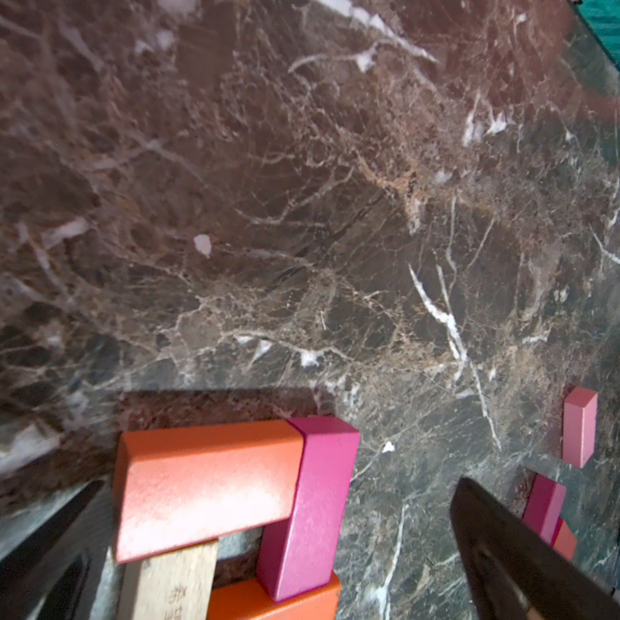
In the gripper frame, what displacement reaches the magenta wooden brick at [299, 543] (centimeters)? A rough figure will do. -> Go 1 cm right, 5 cm down and 2 cm forward.
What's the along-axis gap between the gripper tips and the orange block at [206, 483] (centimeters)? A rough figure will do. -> Approximately 1 cm.
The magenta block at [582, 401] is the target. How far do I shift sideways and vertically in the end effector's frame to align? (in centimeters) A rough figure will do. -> The in-plane displacement from the gripper axis to the magenta block at [582, 401] amounts to 26 cm right and 12 cm down.
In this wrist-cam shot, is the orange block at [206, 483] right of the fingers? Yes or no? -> no
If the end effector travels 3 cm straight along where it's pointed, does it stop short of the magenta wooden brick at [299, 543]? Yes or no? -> no
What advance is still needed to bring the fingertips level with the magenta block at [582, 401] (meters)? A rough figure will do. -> 0.17 m more.
